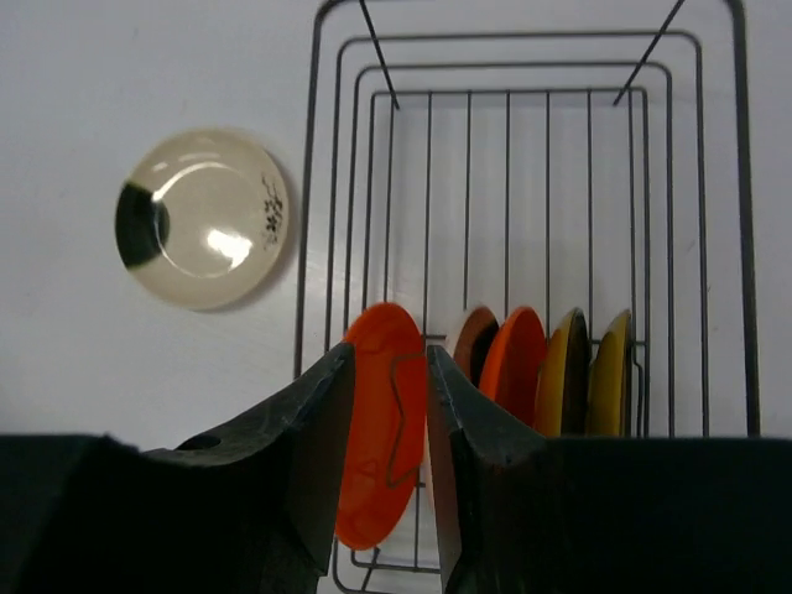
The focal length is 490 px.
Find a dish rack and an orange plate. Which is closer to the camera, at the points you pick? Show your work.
Dish rack: pixel (540, 154), depth ≈ 38.7 cm
Orange plate: pixel (386, 337), depth ≈ 29.7 cm
Comparison: 29.7 < 38.7
Closer to the camera: orange plate
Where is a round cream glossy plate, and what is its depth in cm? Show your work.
Pixel: (202, 215)
Edge pixels: (140, 282), (267, 154)
Apparent span = √((267 − 140)² + (282 − 154)²) = 180 px
Real span ≈ 15.2 cm
Depth = focal length × real span / apparent span = 490 × 15.2 / 180 = 41.4 cm
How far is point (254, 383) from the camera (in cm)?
39.7
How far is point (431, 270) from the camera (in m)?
0.388
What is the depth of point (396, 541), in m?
0.373
